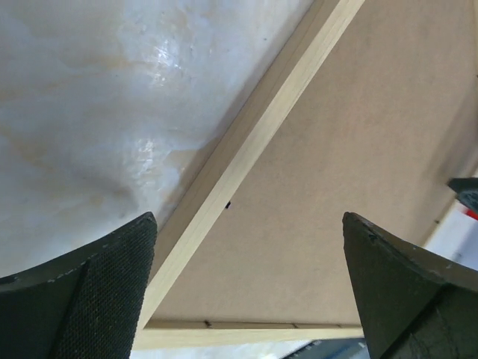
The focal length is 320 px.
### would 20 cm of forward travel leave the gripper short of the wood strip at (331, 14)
no

